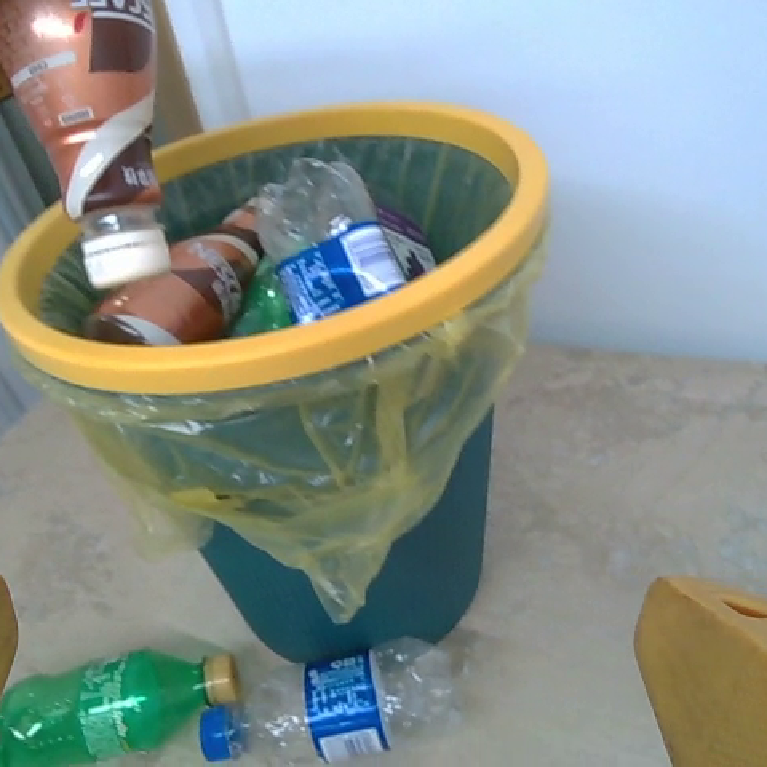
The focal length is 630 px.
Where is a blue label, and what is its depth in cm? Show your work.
Position in the image: (344, 715)
Edges: (306, 716), (377, 702)
Size in pixels = √((377 − 306)² + (716 − 702)²) = 72 px
True size ≈ 4.2 cm
Distance from the camera = focal length × true size / size in pixels = 630 × 4.2 / 72 = 36.8 cm
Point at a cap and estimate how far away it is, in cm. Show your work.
Position in the image: (117, 256)
Edges: (85, 263), (167, 250)
Size in pixels = √((167 − 85)² + (263 − 250)²) = 83 px
True size ≈ 3.2 cm
Distance from the camera = focal length × true size / size in pixels = 630 × 3.2 / 83 = 24.3 cm
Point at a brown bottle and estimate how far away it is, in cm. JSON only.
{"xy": [187, 304], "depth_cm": 33.2}
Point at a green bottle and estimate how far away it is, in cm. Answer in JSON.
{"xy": [106, 710], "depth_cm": 38.3}
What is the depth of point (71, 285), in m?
0.351
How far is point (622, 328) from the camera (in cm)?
63.4
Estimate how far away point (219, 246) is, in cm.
36.5
